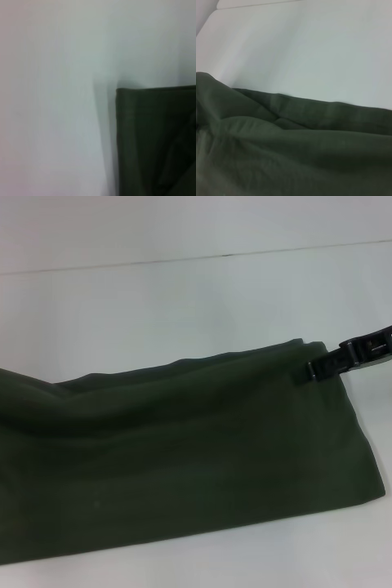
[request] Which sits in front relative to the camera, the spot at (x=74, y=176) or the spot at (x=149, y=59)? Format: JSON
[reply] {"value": "spot at (x=74, y=176)"}
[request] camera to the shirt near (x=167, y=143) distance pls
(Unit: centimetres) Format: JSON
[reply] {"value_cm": 19.9}
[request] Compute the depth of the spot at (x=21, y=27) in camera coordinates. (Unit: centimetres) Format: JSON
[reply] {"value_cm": 18.3}
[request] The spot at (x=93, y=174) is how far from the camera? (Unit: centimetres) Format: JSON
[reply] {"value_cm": 18.5}
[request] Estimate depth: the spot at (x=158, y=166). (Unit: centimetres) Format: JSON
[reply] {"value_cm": 19.5}
